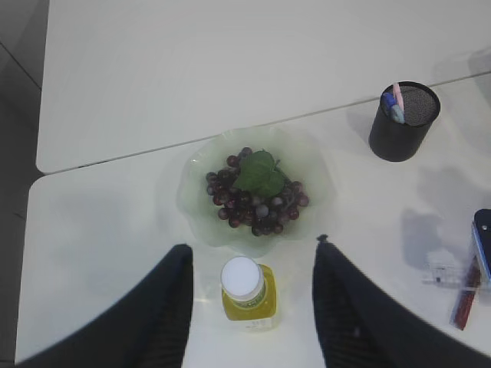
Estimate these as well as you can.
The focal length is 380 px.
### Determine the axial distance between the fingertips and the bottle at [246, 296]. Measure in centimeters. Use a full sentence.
Depth-wise, along the approach, the bottle at [246, 296] lies in front of the fingers by 18.9 cm.

